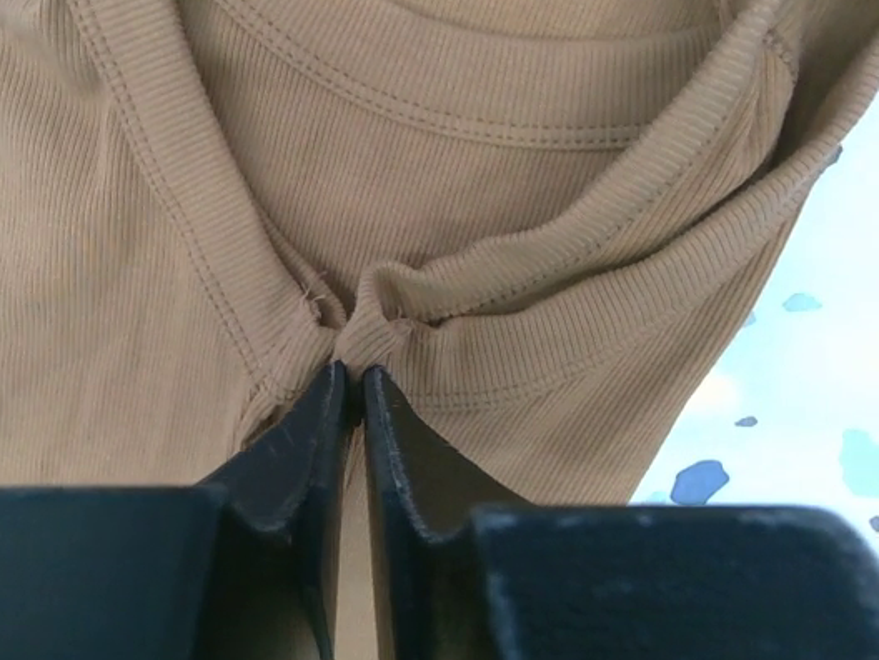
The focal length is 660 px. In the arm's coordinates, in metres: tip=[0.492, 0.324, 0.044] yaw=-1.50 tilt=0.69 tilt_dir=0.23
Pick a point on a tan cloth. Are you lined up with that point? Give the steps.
Tan cloth: at (496, 145)
Going straight down, the gripper lands at: (353, 380)
Offset right in the picture ≈ 0.031 m
Offset up in the picture ≈ 0.053 m
Picture right, in the arm's axes = (cos(yaw), sin(yaw)) = (cos(-1.50), sin(-1.50)) = (0.071, -0.997)
Picture up, in the arm's axes = (-sin(yaw), cos(yaw)) = (0.997, 0.071)
Move = offset right × picture right + offset up × picture up = 0.031 × (0.071, -0.997) + 0.053 × (0.997, 0.071) = (0.055, -0.027) m
Target = tip + move = (0.492, 0.324) + (0.055, -0.027) = (0.547, 0.297) m
Length of the move = √(0.055² + (-0.027)²) = 0.061 m
Lined up (within 0.02 m)? 0.061 ≥ 0.02, so no
